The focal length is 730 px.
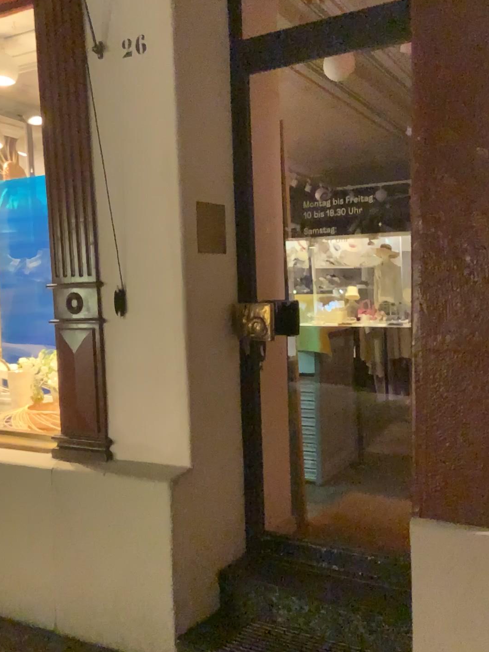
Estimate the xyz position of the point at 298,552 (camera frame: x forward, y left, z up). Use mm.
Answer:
(3086, -223, -944)

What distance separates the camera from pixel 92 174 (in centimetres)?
300

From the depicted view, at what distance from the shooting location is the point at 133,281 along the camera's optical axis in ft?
9.56

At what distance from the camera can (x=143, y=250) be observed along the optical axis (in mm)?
2884

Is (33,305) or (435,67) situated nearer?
(435,67)

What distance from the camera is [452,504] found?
2.15 m

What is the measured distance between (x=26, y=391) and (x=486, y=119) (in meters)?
2.69

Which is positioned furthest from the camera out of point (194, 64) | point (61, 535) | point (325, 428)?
point (325, 428)

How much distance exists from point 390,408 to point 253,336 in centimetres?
215

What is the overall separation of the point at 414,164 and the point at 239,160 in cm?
105

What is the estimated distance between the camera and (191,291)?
2.87 meters

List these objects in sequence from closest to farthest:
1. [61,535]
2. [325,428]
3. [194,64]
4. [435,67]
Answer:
[435,67]
[194,64]
[61,535]
[325,428]

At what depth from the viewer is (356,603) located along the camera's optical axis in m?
2.72

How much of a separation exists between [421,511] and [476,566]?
0.69 ft

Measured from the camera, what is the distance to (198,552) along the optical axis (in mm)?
2916

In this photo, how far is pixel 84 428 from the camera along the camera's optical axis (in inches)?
122

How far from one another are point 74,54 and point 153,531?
1934 millimetres

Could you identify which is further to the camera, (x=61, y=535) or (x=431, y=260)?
(x=61, y=535)

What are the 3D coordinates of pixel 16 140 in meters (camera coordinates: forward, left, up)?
(4.56, 1.43, 1.16)

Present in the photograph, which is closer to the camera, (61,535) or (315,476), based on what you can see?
(61,535)

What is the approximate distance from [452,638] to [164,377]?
4.50 ft

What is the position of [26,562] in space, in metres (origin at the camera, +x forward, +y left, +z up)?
(3.16, 0.93, -1.01)

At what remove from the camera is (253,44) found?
2977 millimetres
